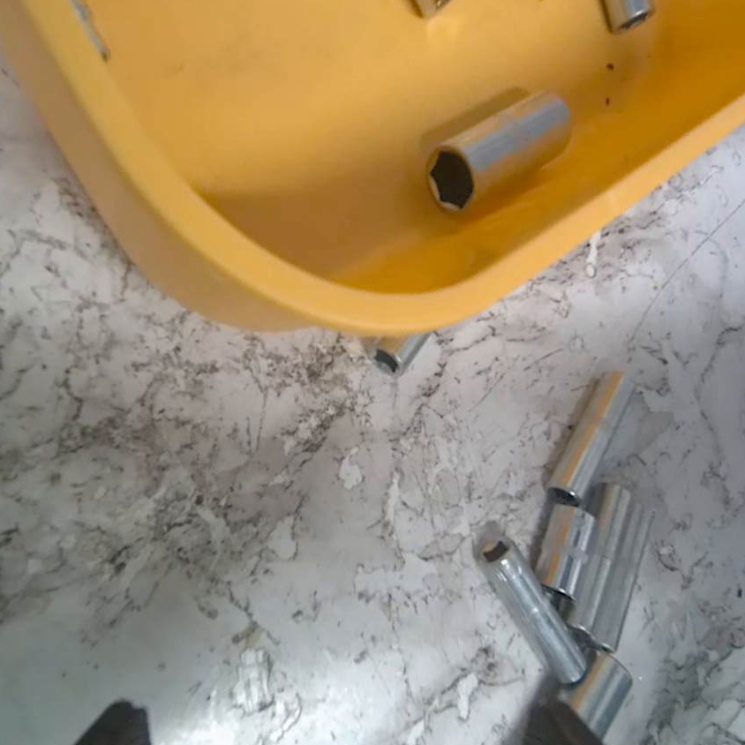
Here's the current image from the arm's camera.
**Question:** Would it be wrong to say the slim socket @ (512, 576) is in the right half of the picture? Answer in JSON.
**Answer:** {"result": "no"}

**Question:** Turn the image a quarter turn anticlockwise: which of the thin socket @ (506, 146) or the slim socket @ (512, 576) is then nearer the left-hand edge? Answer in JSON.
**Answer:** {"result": "the thin socket"}

